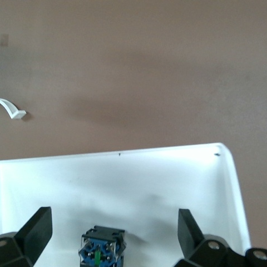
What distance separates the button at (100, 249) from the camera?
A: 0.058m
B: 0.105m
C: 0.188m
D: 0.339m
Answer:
C
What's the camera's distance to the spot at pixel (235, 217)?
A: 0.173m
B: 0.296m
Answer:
A
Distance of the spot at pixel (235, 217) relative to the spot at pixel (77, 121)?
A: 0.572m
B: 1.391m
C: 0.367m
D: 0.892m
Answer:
C
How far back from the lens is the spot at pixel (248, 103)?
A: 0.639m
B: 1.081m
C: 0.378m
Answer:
C
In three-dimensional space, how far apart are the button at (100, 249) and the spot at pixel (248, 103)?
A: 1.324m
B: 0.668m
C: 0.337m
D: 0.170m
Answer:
C
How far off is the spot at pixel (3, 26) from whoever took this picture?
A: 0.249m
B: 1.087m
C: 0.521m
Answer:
C
